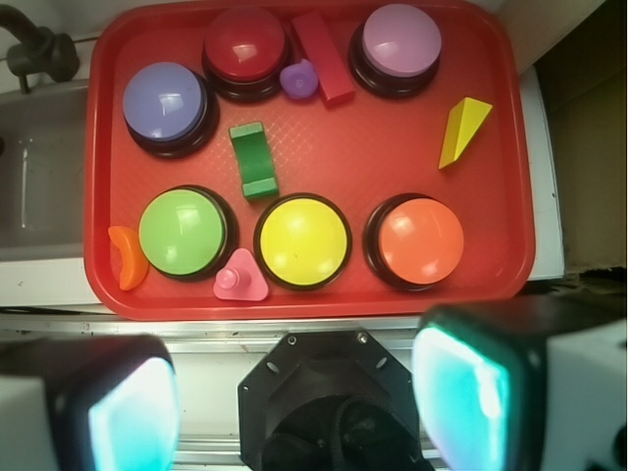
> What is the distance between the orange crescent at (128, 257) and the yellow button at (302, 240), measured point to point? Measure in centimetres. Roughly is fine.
16 centimetres.
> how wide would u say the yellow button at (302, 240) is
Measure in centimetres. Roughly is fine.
8 centimetres.
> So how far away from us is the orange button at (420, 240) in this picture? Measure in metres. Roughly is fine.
0.27 metres.
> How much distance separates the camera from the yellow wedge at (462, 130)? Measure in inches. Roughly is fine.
11 inches.
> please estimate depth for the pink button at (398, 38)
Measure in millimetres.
285 millimetres.
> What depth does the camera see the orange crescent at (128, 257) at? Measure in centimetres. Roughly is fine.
29 centimetres.
